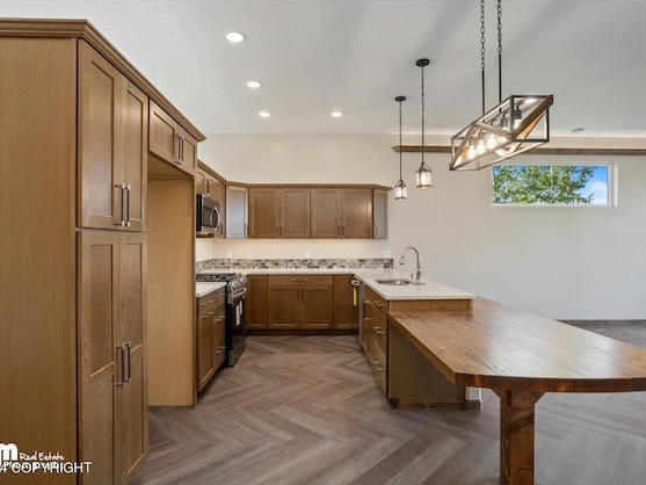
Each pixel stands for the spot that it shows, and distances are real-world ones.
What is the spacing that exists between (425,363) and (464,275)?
324cm

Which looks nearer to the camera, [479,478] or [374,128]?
[479,478]

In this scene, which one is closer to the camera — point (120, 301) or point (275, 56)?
point (120, 301)

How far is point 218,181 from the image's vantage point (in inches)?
187

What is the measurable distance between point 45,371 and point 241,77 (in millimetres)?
3154

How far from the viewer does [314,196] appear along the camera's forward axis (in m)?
5.40

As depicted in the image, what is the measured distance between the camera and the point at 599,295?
5688mm

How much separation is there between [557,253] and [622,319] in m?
1.52

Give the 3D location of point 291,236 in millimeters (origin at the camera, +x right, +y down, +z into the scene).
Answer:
(-464, -96, 5406)

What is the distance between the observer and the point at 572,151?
561 cm

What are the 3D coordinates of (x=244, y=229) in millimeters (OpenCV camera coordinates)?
(-1162, -198, 5360)

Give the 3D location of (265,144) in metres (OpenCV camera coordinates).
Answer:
(-0.91, -1.55, 5.69)

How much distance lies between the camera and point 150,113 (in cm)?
208

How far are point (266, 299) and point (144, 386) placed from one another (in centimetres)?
300

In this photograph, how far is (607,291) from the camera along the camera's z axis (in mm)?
5687

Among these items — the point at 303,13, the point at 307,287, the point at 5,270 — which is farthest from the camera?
the point at 307,287

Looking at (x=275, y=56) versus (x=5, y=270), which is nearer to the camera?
(x=5, y=270)

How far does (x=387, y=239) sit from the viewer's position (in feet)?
18.7

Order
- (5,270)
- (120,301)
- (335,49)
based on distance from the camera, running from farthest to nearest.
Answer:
(335,49)
(120,301)
(5,270)

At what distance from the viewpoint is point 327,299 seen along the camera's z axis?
201 inches

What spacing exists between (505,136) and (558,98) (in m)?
3.23

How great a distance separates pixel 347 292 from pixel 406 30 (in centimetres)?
331

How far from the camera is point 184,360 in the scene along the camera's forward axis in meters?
2.88
